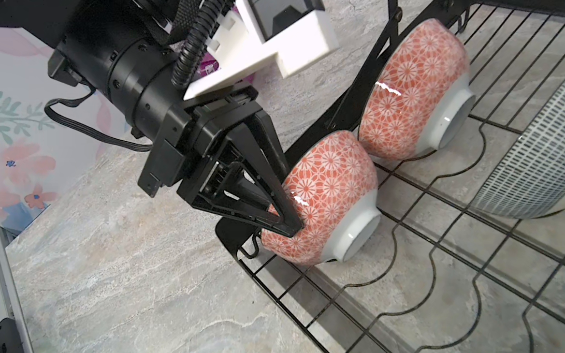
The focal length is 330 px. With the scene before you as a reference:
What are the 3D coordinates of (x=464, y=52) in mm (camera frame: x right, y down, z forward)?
(146, -91, 282)

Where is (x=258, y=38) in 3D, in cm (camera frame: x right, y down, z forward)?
(-1.4, -6.9, 18.8)

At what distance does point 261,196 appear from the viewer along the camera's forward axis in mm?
247

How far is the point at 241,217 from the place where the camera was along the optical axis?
9.44 inches

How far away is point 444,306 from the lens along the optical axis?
0.858 feet

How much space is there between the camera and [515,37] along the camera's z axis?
397 millimetres

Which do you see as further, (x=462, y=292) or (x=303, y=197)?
(x=462, y=292)

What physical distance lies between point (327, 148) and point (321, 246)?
6.9 cm

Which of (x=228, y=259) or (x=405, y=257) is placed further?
(x=228, y=259)

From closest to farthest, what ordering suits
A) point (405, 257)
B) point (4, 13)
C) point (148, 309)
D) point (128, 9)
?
1. point (4, 13)
2. point (128, 9)
3. point (405, 257)
4. point (148, 309)

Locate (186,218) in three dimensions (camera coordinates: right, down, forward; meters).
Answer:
(-0.126, 0.052, 0.413)

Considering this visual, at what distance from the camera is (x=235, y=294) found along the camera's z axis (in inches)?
13.00

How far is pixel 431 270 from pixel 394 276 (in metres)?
0.03

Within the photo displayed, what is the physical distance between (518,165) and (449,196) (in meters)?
0.10

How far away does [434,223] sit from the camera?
30.3 cm

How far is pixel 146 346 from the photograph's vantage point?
1.071ft

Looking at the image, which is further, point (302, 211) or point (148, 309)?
point (148, 309)

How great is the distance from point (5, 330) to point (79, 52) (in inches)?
15.12

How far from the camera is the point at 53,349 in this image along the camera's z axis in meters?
0.36

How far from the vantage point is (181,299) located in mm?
347

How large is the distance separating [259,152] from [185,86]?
5.9 cm

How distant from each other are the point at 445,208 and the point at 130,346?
1.153ft

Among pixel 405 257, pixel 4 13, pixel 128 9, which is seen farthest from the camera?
pixel 405 257
